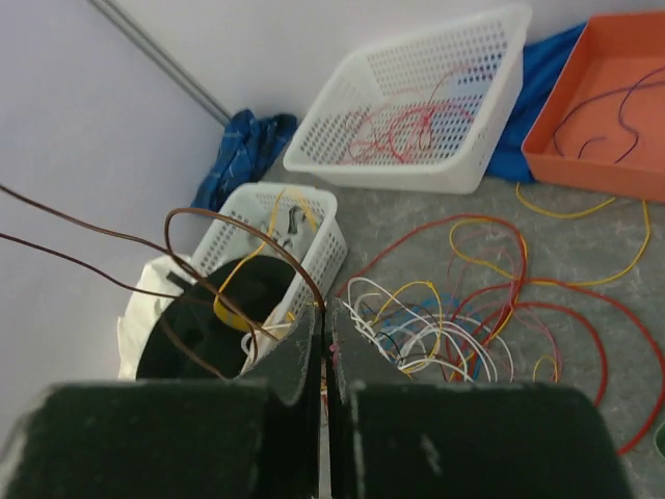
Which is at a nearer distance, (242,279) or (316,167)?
(242,279)

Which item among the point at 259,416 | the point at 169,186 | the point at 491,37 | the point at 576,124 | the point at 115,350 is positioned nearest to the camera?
the point at 259,416

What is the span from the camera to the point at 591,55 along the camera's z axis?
518mm

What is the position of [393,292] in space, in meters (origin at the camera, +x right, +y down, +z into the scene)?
(0.086, 0.058, 0.555)

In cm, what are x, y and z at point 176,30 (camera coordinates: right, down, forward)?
(-31.5, -44.8, 82.1)

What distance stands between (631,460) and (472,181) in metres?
0.51

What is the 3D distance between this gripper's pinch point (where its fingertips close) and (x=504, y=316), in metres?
0.36

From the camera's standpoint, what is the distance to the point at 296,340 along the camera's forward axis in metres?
0.10

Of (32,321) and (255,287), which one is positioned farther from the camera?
(32,321)

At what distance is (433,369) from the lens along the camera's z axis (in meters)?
0.47

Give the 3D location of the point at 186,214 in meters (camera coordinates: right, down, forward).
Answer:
(-0.339, -0.084, 0.954)

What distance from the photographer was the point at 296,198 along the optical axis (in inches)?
24.50

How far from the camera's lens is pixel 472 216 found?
541mm

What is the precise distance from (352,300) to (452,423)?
0.56 meters

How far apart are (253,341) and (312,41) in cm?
55.4

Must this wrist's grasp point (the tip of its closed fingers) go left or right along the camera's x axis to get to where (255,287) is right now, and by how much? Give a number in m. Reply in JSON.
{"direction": "left", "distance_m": 0.101}

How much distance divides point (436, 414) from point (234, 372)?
508 mm

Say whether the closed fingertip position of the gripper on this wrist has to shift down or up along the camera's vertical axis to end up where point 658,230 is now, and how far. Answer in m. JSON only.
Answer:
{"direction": "up", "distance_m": 0.041}

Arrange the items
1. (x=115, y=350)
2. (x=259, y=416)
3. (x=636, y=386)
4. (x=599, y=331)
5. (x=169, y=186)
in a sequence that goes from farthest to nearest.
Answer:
(x=169, y=186) → (x=115, y=350) → (x=599, y=331) → (x=636, y=386) → (x=259, y=416)

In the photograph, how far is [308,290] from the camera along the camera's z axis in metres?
0.56

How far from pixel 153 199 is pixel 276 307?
534mm

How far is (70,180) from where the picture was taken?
766 millimetres

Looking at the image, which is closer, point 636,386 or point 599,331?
point 636,386

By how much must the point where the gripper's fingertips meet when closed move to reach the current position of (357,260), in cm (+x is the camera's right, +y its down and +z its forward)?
(4.4, -0.5, 47.0)

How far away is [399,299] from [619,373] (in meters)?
0.25

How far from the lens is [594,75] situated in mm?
521

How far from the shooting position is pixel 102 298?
0.81 m
